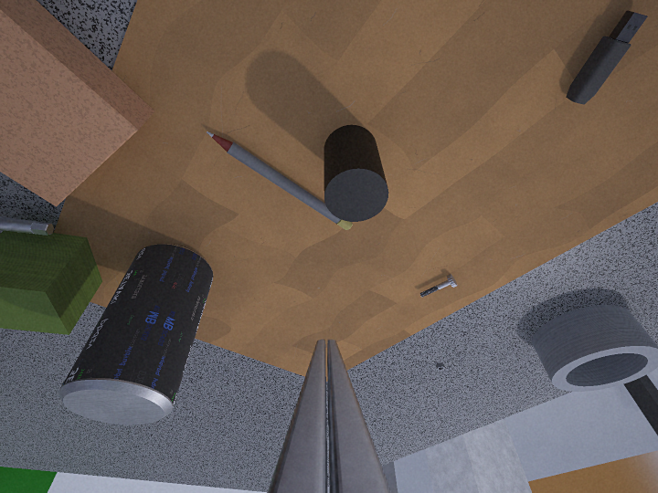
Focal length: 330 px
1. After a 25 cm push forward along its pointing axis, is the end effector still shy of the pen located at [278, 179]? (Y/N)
N.
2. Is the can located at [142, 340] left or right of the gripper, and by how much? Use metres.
0.118 m to the left.
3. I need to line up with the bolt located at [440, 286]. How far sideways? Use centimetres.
10.9 cm to the right.
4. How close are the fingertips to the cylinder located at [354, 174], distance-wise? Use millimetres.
Roughly 91 mm.
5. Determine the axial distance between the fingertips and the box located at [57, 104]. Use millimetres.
Roughly 112 mm.
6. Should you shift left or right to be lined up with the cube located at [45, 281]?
Left.
